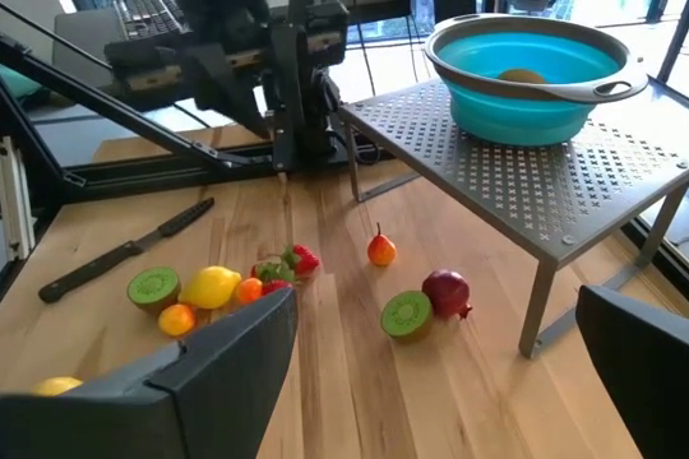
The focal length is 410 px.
Which way, right or left, would I slide the gripper in a photo edit to move it away from the orange fruit at (177, 319)?
A. left
B. right
B
To push the pomegranate at (444, 287) away from the orange fruit at (177, 319), which side of the pomegranate at (444, 287) does my hand go on, right or left, from the camera's view?
A. right
B. left
B
